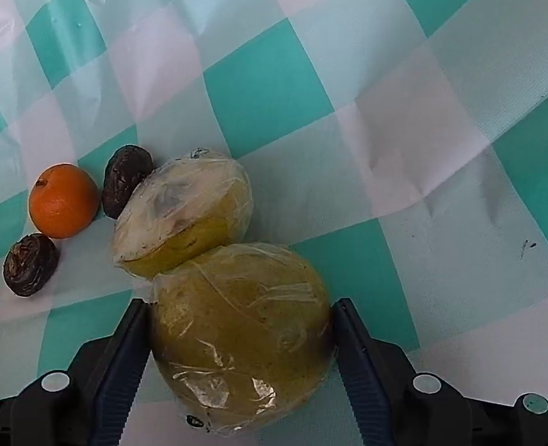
The spot at pixel (346, 445) appears at a camera distance of ten centimetres.
From the viewpoint of this photo, the spot at pixel (166, 10) is twenty centimetres away.
The estimated depth of the spot at pixel (216, 37) from the camera is twenty centimetres.
Measured from the camera, the spot at pixel (17, 162) is twenty-six centimetres away.
In camera coordinates, the spot at pixel (101, 78) has a depth of twenty-three centimetres.
Given the spot at pixel (49, 311) and the spot at pixel (493, 236), the farther one from the lens is the spot at pixel (49, 311).
